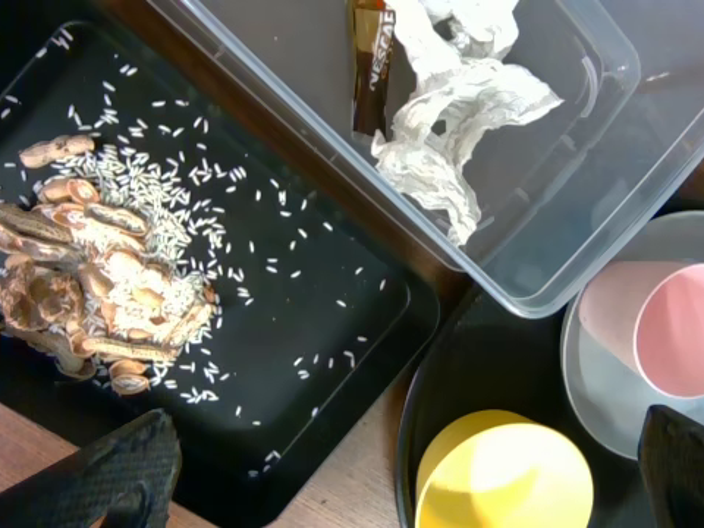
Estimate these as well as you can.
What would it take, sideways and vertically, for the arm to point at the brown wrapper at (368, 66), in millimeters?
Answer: left: 24, then up: 56
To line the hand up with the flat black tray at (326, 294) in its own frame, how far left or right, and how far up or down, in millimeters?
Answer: left: 56, then down: 78
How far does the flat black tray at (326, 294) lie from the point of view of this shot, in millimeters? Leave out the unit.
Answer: 305
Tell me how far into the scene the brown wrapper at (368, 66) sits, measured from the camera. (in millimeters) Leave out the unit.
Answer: 251
